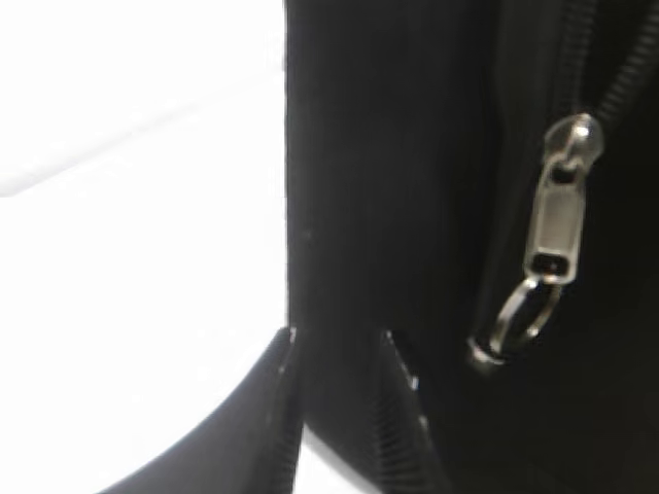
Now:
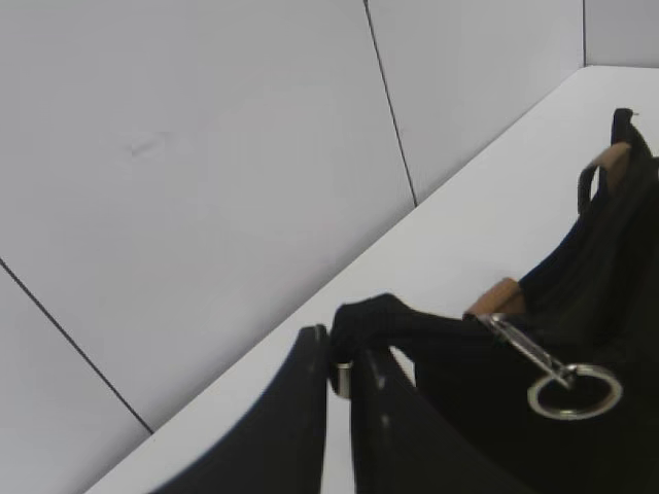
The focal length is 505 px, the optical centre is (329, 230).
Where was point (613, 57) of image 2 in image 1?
out of view
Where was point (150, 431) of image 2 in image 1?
out of view
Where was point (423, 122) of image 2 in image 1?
out of view
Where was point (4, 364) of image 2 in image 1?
out of view
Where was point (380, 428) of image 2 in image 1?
on the gripper
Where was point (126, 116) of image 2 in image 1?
out of view
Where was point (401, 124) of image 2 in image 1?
out of view
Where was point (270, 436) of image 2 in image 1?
on the gripper
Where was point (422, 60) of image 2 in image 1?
out of view
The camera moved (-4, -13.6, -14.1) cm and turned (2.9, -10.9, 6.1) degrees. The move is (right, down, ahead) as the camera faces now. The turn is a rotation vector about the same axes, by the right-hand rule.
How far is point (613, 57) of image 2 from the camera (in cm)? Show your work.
In image 1: out of view, so can't triangulate
Estimated depth ≈ 80.5 cm
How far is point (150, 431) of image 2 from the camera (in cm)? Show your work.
In image 1: out of view, so can't triangulate
Estimated depth ≈ 50.9 cm
